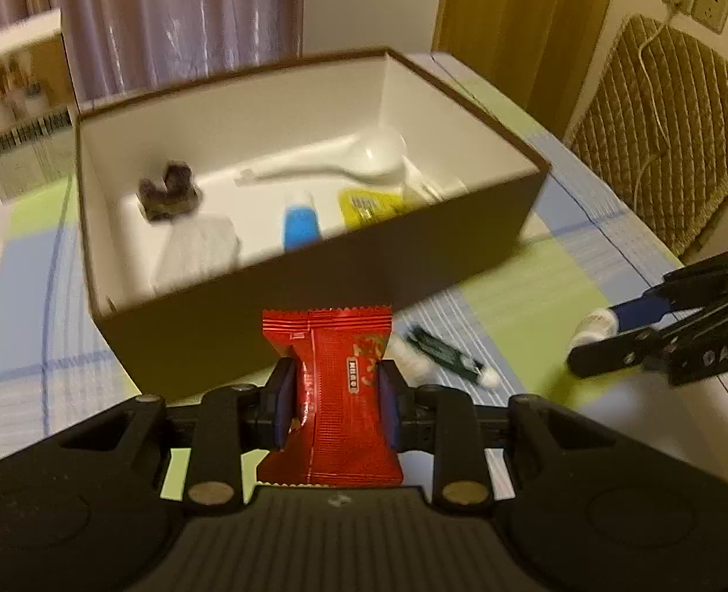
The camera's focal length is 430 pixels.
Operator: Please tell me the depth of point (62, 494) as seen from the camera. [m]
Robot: Roughly 0.051 m from the viewpoint.
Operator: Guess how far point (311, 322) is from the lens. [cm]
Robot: Looks like 15.2 cm.
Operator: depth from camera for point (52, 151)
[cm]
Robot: Estimated at 38.0 cm.
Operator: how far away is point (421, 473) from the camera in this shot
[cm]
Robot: About 27.6 cm.
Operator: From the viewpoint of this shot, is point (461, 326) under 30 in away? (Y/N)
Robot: Y
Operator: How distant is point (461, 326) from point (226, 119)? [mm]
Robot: 304 mm or so.
